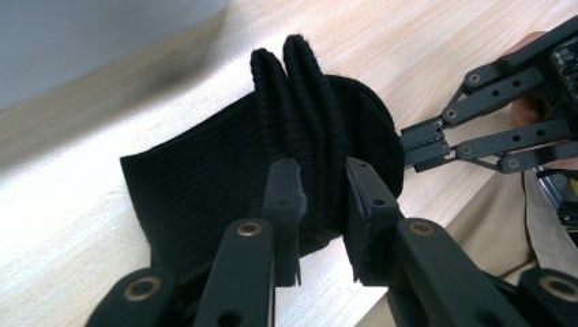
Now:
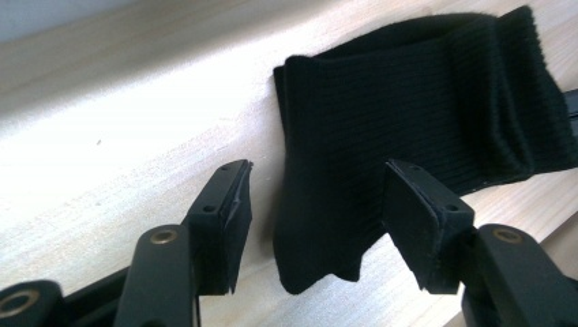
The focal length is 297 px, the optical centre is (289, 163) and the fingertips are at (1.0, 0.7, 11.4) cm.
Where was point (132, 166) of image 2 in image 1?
[27, 249]
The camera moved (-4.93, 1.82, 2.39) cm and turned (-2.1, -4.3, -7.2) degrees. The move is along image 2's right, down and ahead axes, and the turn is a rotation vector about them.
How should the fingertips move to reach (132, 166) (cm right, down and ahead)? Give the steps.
Same point in image 1: (27, 249)
Lens distortion: small
Without the rotation = (27, 249) rotated by (2.1, 4.3, 7.2) degrees = (59, 203)
Disparity in x = 59 - 132 = -73 px
Pixels from centre = 59 - 289 = -230 px
Depth = (focal length * move right - pixels from centre * move ahead) / disparity = (297 * (-4.93) - (-230) * 2.39) / (-73) = (-1464.21 - (-549.7)) / (-73) = -914.51 / (-73) = 12.5 cm
Right of the camera = (x - centre x) * depth / focal length = (132 - 289) * 12.5 / 297 = -6.6 cm
Down from the camera = (y - centre y) * depth / focal length = (166 - 163) * 12.5 / 297 = 0.1 cm
From the fingertips = (right, down, depth) - fingertips = (-6.6, 0.1, 12.5) - (1.0, 0.7, 11.4) = (-7.6, -0.6, 1.1) cm
Would closing now pinch that exact spot? no
